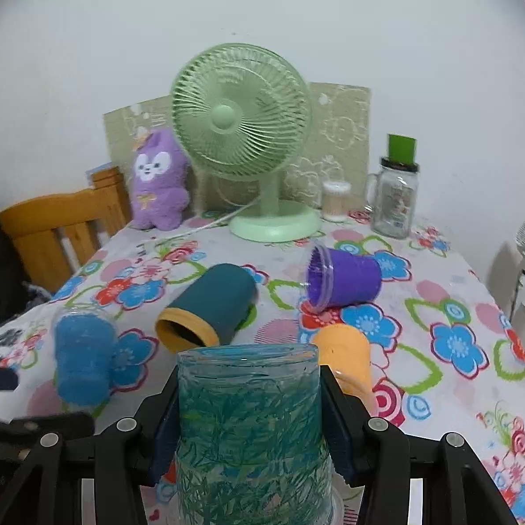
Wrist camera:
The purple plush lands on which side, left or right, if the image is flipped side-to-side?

right

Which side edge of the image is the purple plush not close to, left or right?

right

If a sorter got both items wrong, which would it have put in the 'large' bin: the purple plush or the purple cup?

the purple cup

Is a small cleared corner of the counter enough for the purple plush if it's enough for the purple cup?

no

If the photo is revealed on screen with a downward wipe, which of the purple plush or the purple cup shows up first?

the purple plush

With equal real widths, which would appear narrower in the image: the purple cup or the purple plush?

the purple plush

